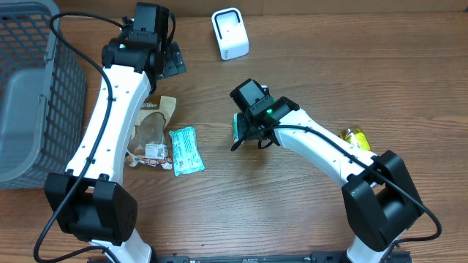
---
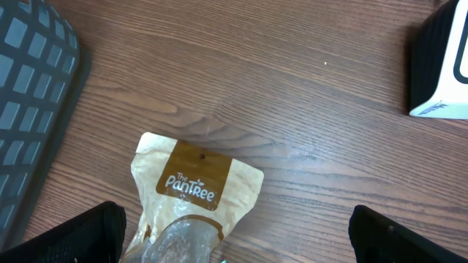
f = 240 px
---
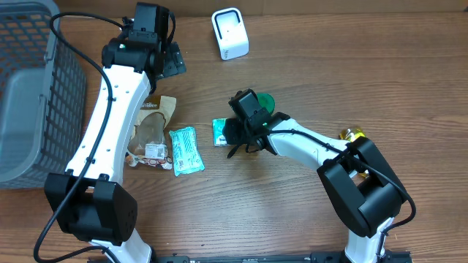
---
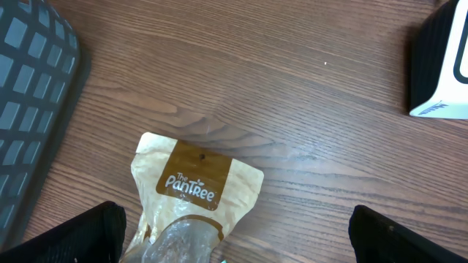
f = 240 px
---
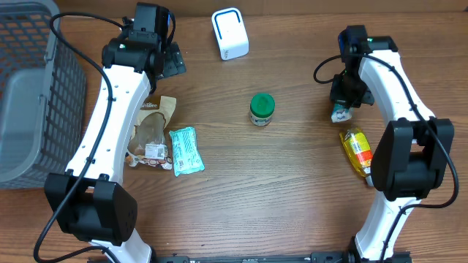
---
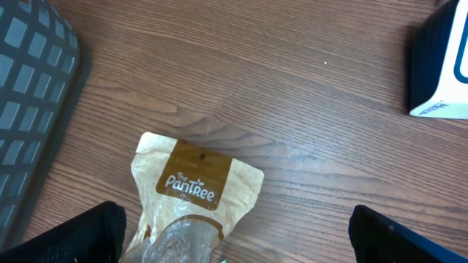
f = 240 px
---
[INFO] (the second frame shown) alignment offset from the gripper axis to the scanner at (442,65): 0.21 m right / 0.03 m up
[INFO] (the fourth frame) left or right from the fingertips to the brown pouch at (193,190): left
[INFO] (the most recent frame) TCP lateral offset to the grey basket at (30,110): 0.20 m left
